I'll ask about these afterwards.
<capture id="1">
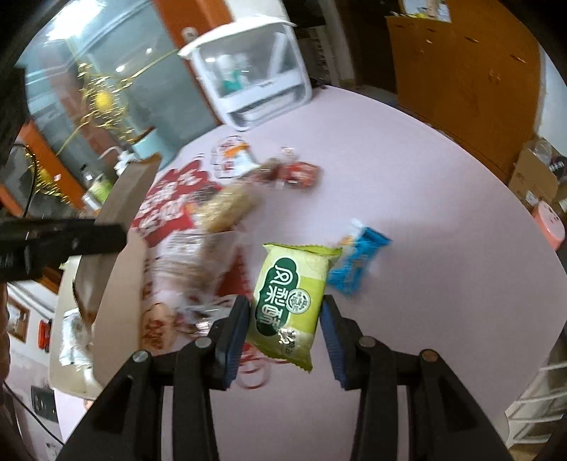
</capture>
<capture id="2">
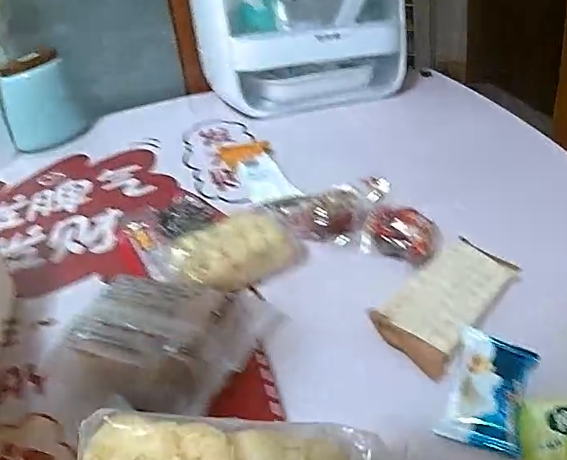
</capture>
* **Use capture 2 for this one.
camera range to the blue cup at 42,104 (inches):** 24.7
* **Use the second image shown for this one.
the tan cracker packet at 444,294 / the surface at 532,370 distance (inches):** 3.1
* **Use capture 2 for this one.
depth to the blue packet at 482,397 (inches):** 9.9
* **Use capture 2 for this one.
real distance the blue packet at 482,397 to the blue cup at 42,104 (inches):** 25.1
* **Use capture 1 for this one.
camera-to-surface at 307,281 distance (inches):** 4.4
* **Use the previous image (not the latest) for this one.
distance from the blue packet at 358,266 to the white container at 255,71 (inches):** 20.6
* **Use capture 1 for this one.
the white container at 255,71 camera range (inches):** 16.4
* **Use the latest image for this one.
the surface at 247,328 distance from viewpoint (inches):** 12.3
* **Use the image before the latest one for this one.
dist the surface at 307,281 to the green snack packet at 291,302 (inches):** 0.5
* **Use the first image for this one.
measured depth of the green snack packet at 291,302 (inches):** 4.2
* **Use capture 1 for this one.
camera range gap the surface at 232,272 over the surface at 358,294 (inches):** 2.5
